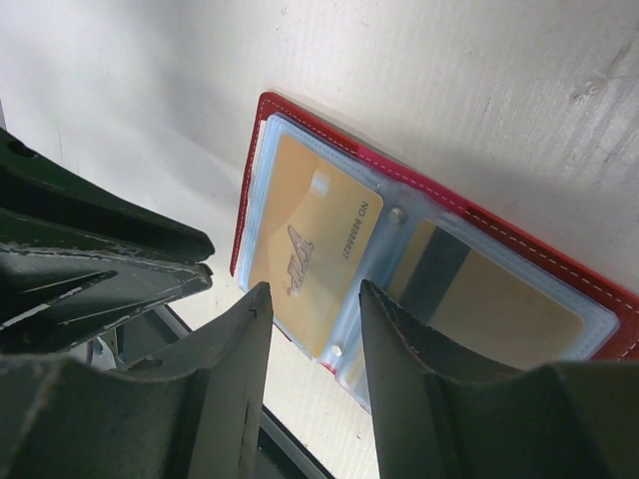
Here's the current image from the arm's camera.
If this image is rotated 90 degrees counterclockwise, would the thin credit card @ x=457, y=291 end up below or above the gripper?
above
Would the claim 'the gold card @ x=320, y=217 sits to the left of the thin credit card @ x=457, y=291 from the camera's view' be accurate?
yes
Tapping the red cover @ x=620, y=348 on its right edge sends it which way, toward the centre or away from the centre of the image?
toward the centre
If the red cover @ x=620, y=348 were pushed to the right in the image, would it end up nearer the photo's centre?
no
